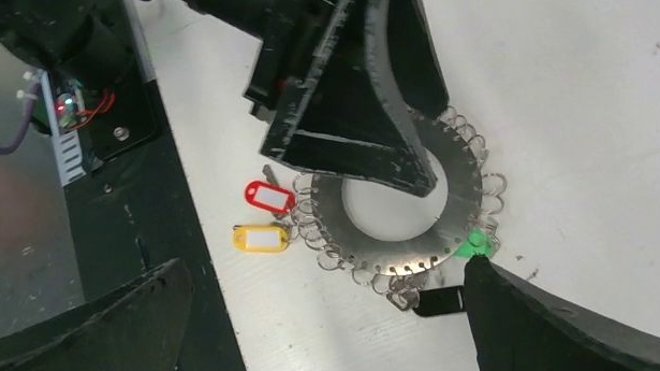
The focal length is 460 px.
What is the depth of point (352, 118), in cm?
20.1
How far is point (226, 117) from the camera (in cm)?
43.8
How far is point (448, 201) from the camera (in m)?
0.37
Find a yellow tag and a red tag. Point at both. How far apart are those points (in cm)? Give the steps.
Yellow tag: at (262, 238), depth ≈ 39.7 cm
Red tag: at (268, 197), depth ≈ 40.5 cm
Offset in the image plane ≈ 3.5 cm
Depth offset = 40.5 − 39.7 = 0.8 cm
Total distance = √(offset in the image plane² + depth offset²) = √(3.5² + 0.8²) = 3.6 cm
